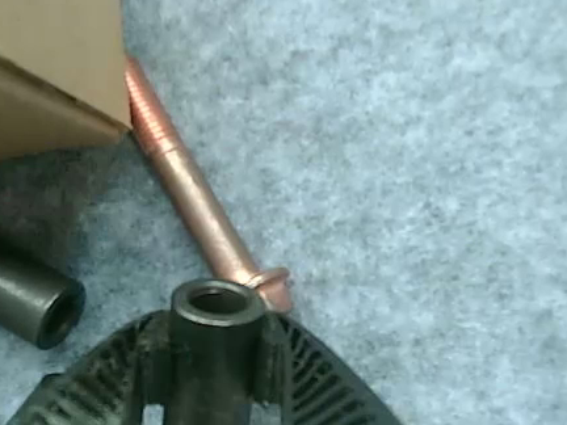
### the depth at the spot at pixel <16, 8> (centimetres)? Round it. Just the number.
10

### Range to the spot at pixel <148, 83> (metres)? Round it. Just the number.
0.14

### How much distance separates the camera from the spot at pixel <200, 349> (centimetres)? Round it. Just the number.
11

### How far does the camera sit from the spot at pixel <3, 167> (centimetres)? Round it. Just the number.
15

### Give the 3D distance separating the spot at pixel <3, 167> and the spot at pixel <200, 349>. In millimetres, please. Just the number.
84

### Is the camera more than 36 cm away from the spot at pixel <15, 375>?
no

